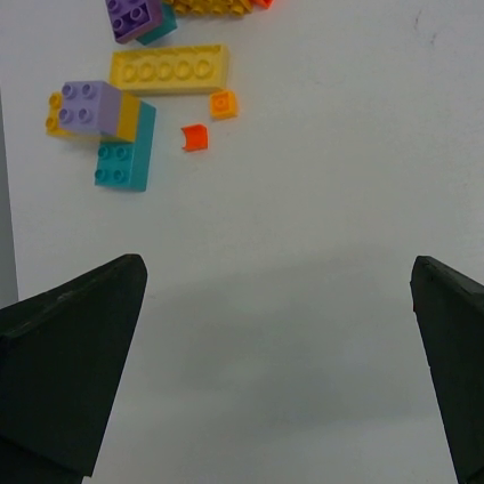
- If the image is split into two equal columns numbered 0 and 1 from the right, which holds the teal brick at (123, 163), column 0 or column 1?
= column 1
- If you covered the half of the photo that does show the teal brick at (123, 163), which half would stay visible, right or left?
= right
